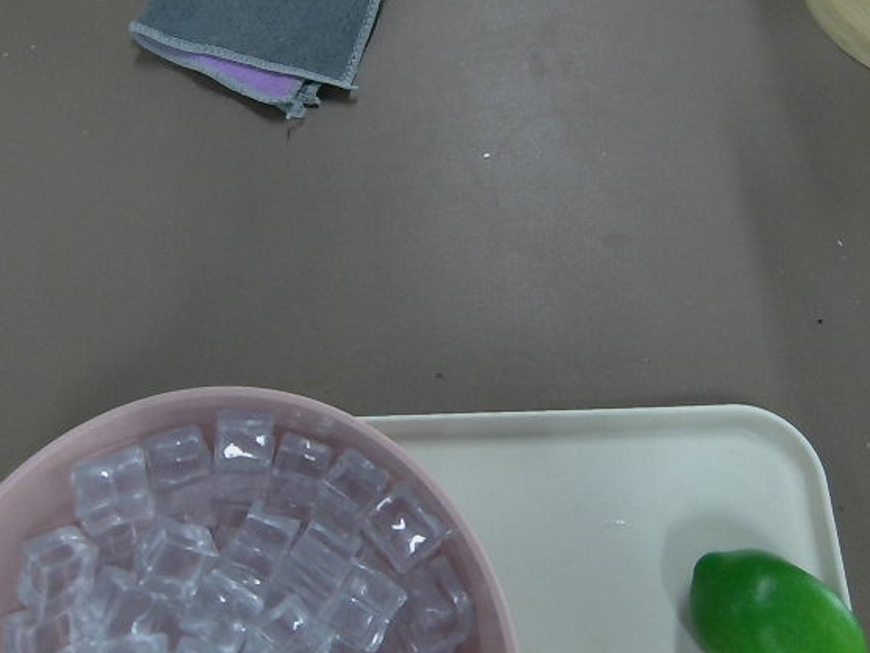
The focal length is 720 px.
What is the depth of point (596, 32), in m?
0.414
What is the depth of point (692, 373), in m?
0.345
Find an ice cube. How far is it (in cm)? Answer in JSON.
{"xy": [113, 498], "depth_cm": 26.0}
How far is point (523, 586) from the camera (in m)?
0.317
